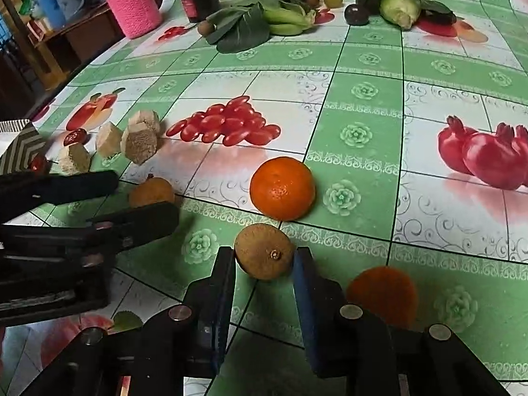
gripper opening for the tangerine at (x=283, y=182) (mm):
33
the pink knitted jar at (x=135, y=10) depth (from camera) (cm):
41.6
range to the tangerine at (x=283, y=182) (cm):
14.0
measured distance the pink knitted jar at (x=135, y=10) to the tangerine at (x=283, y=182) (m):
0.467
